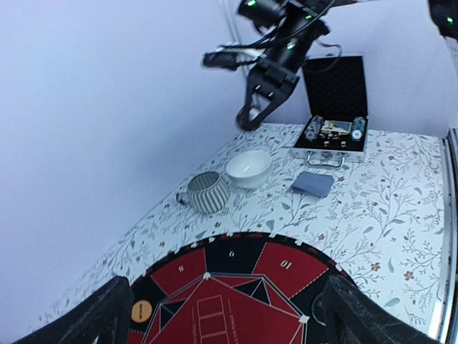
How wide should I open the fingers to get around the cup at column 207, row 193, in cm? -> About 9.8 cm.
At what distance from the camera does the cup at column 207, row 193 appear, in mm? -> About 547 mm.
